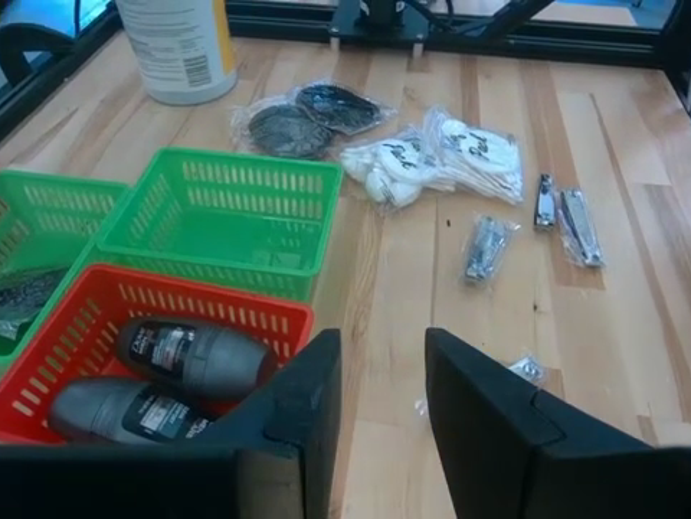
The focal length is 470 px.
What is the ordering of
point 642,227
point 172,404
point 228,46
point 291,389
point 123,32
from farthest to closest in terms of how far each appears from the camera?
point 123,32 > point 228,46 > point 642,227 > point 172,404 > point 291,389

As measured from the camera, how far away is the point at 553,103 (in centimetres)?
52.7

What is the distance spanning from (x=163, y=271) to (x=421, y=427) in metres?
0.195

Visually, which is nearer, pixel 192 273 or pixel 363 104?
pixel 192 273

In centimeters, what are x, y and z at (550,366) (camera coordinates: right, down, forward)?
(14.0, 7.3, 31.5)

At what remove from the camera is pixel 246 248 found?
0.383m

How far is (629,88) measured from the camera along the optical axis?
548 millimetres

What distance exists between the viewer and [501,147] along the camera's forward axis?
42.5cm

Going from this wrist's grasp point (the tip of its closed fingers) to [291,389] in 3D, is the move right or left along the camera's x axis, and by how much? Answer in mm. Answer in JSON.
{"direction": "left", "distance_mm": 19}

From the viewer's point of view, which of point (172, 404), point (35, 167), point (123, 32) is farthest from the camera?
point (123, 32)

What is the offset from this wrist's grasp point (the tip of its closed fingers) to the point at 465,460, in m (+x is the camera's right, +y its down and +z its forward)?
(0.010, 0.014, -0.030)

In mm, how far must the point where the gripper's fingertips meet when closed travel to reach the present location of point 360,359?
216

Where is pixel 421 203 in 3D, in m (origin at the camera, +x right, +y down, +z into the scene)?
(0.068, -0.049, 0.418)

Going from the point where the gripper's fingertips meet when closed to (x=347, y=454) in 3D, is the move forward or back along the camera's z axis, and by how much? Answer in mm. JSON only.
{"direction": "forward", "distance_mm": 169}

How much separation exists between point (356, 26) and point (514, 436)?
2.057 ft

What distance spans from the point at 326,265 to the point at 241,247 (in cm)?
7.2

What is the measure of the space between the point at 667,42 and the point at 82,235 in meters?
0.677

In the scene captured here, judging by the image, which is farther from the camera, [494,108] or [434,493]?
[494,108]

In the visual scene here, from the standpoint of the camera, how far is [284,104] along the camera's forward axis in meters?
0.507

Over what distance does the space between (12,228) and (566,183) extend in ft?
1.578

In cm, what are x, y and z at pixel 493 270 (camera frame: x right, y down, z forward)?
(11.6, 0.9, 36.7)

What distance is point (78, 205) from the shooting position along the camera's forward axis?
0.365 meters

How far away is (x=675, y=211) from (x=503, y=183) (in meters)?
0.159

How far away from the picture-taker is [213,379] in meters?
0.268

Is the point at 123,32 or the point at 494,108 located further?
the point at 123,32

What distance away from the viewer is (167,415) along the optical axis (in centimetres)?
25.5

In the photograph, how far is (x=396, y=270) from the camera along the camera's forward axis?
370 millimetres
